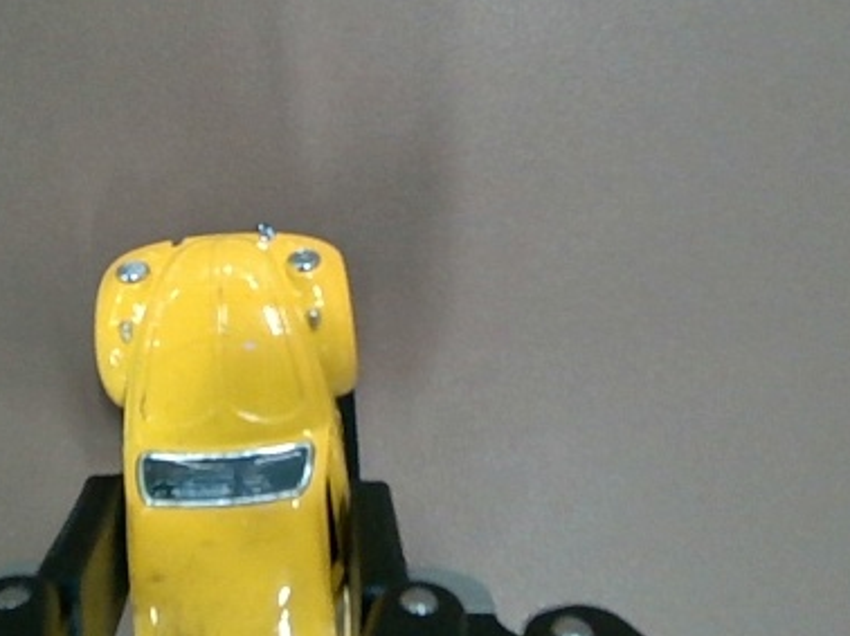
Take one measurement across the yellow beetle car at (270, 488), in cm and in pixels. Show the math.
Physical size ≈ 3.7 cm
Edge pixels: (130, 505), (349, 479)
Size in the image = √((349 - 130)² + (505 - 479)²) = 221 px
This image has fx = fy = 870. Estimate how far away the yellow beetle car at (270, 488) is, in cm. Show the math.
Depth = focal length · physical size / size in the image = 870 · 3.7 / 221 = 14.6 cm
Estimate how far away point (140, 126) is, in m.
0.173
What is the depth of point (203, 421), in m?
0.140
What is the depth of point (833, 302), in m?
0.173
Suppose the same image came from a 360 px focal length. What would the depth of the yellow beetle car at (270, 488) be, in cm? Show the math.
Depth = focal length · physical size / size in the image = 360 · 3.7 / 221 = 6.0 cm
